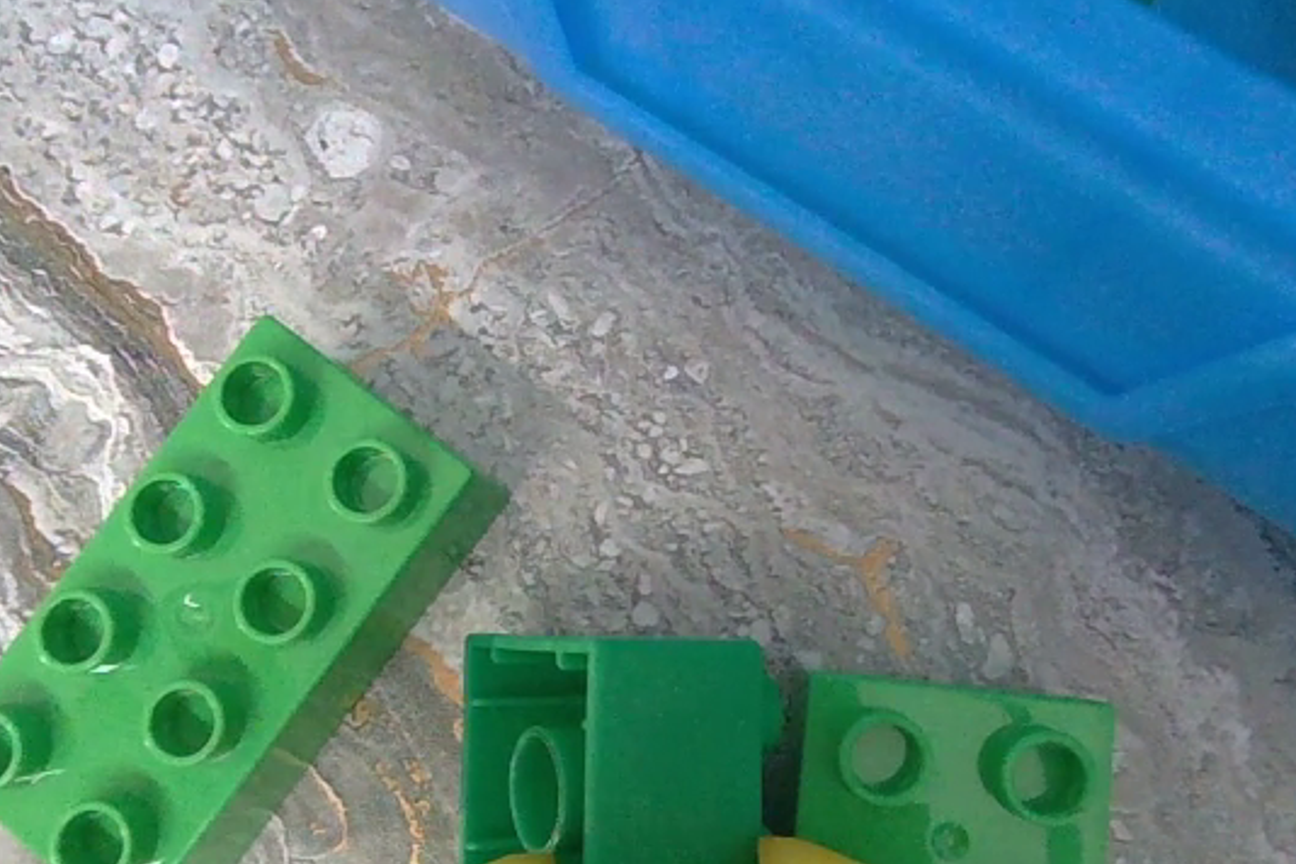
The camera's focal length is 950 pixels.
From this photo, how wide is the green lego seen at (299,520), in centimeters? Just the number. 3
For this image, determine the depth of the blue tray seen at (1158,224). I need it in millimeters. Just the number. 68
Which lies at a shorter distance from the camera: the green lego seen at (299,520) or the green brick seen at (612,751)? green brick
